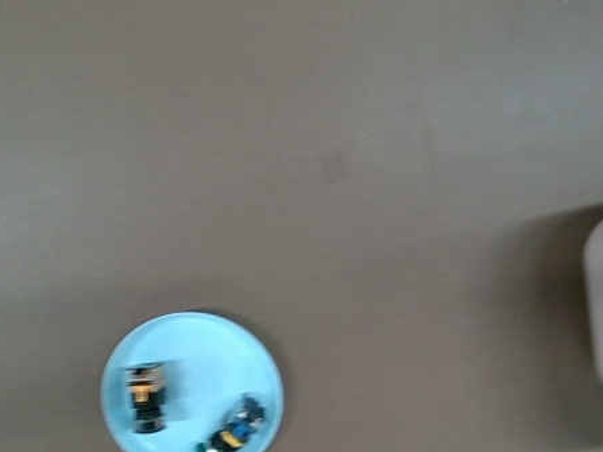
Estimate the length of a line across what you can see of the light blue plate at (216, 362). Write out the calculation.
Physical size ≈ 18.9 cm
Edge pixels: (101, 396), (282, 396)
Size in pixels = 282 − 101 = 181 px
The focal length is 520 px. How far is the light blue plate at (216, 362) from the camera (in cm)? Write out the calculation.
Depth = focal length × physical size / size in pixels = 520 × 18.9 / 181 = 54.3 cm
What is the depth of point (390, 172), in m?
0.509
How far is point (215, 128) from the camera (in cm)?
50.7
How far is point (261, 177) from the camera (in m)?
0.514
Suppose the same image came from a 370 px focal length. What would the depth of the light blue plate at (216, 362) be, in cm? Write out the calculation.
Depth = focal length × physical size / size in pixels = 370 × 18.9 / 181 = 38.6 cm
